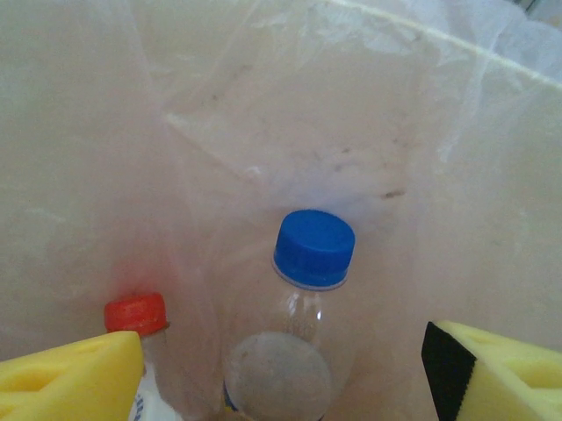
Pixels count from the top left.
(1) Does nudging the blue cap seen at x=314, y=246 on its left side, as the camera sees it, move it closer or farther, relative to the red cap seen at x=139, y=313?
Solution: Farther
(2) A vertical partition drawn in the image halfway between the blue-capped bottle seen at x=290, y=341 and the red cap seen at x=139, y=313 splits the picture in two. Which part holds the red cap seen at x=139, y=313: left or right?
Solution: Left
